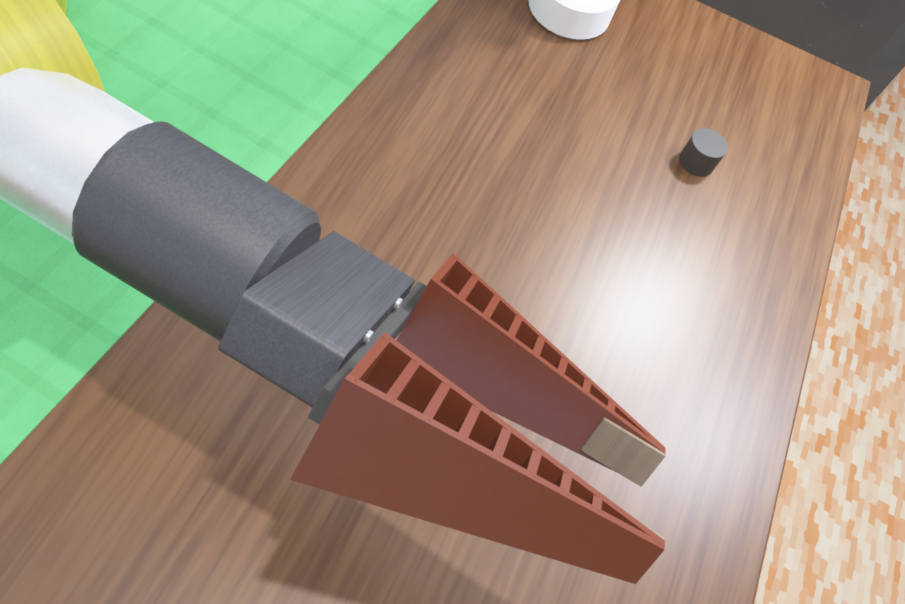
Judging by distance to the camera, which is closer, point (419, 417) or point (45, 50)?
point (419, 417)

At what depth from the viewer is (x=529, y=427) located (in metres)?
0.332

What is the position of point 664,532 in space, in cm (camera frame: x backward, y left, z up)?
(-47.6, -12.2, -13.3)

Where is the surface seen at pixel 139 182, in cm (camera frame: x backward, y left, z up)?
(-27.8, 10.5, 4.0)

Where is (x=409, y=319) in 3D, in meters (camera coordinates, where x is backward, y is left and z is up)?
(-0.329, 0.017, -0.007)

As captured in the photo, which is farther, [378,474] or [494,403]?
[494,403]

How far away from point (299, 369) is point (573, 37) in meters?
0.483

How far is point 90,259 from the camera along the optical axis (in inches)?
11.60

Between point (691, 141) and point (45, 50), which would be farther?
point (691, 141)

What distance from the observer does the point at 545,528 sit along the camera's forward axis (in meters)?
0.261

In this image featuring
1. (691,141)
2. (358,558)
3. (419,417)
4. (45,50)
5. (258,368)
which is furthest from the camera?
(691,141)

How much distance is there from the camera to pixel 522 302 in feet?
1.756

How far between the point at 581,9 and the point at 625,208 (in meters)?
0.169

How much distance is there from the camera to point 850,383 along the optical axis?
1.481 m

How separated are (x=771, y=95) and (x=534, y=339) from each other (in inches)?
17.85

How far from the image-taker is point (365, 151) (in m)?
0.572

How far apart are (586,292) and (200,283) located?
321 mm

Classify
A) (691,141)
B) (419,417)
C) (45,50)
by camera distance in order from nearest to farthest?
(419,417), (45,50), (691,141)

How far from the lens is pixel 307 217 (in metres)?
0.293

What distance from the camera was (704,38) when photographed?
27.71 inches

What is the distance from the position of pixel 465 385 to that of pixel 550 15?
42.1 centimetres

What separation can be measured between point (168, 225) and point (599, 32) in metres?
0.487

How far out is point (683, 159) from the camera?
0.620 m
